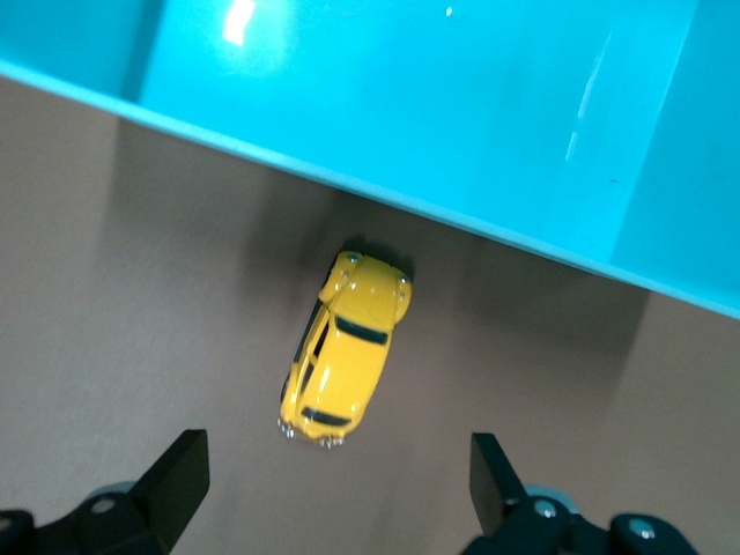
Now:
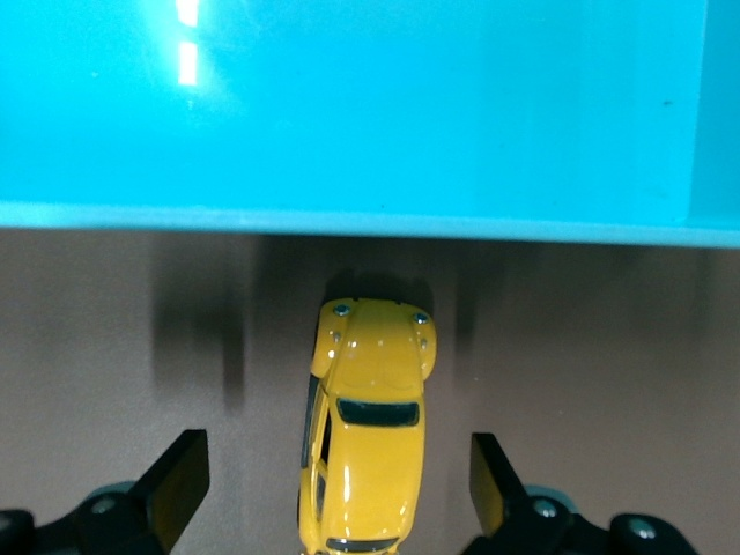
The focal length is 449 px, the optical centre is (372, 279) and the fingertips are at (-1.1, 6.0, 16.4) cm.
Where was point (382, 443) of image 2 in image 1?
[359, 351]
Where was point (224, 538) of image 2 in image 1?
[223, 398]
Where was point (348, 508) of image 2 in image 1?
[323, 389]
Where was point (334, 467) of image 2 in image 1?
[322, 359]
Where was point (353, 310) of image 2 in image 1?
[360, 261]
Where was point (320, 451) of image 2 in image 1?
[314, 348]
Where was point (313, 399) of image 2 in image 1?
[315, 315]
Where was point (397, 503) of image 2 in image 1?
[356, 395]
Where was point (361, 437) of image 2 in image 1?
[346, 343]
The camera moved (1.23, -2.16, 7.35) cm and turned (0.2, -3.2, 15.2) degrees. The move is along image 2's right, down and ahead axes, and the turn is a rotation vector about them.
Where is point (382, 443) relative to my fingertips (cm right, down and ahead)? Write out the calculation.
In image 1: (359, 351)
Lens distortion: small
Without the rotation = (359, 351) rotated by (-0.2, 3.2, -15.2) degrees = (403, 350)
Shift in y = 350 − 443 = -93 px
Pixels from centre = 350 − 279 = 71 px
Depth = (focal length × move down − pixels from centre × move ahead) ÷ shift = (449 × (-2.16) − 71 × 7.35) ÷ (-93) = (-969.84 − 521.85) ÷ (-93) = -1491.69 ÷ (-93) = 16.0 cm
Right of the camera = (x − centre x) × depth ÷ focal length = (382 − 372) × 16.0 ÷ 449 = 0.4 cm
Down from the camera = (y − centre y) × depth ÷ focal length = (443 − 279) × 16.0 ÷ 449 = 5.8 cm
Offset = (right, down, depth) − fingertips = (0.4, 5.8, 16.0) − (-1.1, 6.0, 16.4) = (1.5, -0.2, -0.4) cm
Is that point where the fingertips would close? yes
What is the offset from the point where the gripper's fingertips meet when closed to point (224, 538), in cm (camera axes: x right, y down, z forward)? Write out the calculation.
In image 1: (223, 398)
Lens distortion: small
Without the rotation = (223, 398) rotated by (-0.2, 3.2, -15.2) degrees = (286, 429)
Shift in y = 429 − 538 = -109 px
Pixels from centre = 429 − 279 = 150 px
Depth = (focal length × move down − pixels from centre × move ahead) ÷ shift = (449 × (-2.16) − 150 × 7.35) ÷ (-109) = (-969.84 − 1102.5) ÷ (-109) = -2072.34 ÷ (-109) = 19.0 cm
Right of the camera = (x − centre x) × depth ÷ focal length = (224 − 372) × 19.0 ÷ 449 = -6.3 cm
Down from the camera = (y − centre y) × depth ÷ focal length = (538 − 279) × 19.0 ÷ 449 = 11.0 cm
Offset = (right, down, depth) − fingertips = (-6.3, 11.0, 19.0) − (-1.1, 6.0, 16.4) = (-5.2, 5.0, 2.6) cm
Is that point where the fingertips would close? no
